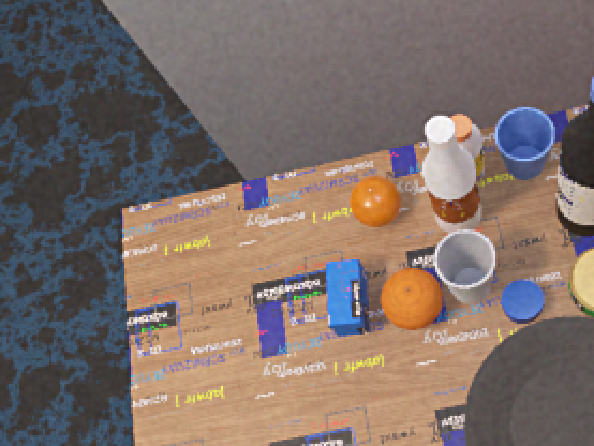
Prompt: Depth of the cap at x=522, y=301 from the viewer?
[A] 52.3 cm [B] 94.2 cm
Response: B

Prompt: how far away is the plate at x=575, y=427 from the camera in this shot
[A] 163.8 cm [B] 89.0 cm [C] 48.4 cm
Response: B

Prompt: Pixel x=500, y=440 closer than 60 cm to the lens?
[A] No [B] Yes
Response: A

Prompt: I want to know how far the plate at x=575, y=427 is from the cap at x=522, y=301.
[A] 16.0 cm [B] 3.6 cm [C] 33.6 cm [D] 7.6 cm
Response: A

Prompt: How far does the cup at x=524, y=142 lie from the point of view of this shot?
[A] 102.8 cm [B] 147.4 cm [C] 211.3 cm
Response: A

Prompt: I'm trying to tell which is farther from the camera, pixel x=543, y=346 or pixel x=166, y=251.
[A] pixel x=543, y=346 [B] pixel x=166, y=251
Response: B

